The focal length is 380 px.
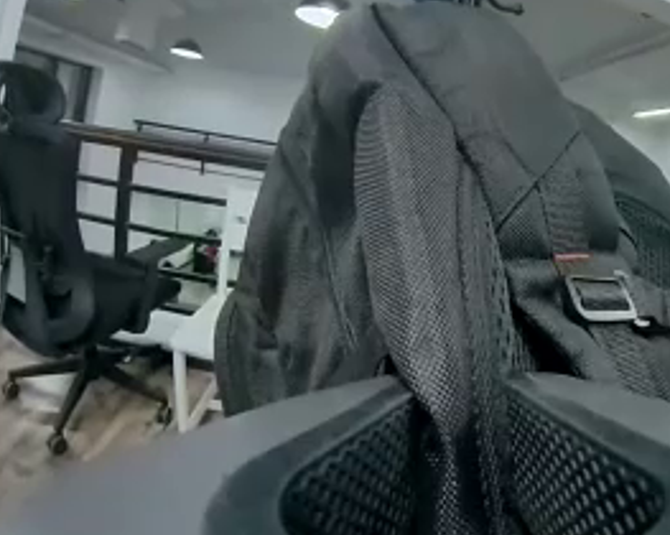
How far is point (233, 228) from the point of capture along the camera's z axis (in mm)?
1466

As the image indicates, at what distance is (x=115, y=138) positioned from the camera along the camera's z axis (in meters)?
1.66

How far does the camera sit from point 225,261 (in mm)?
1497

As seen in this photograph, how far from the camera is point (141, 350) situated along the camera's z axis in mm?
1754

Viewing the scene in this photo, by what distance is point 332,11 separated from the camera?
9.198ft

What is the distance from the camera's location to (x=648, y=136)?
5.39 meters

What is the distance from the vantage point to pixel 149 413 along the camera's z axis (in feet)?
4.70
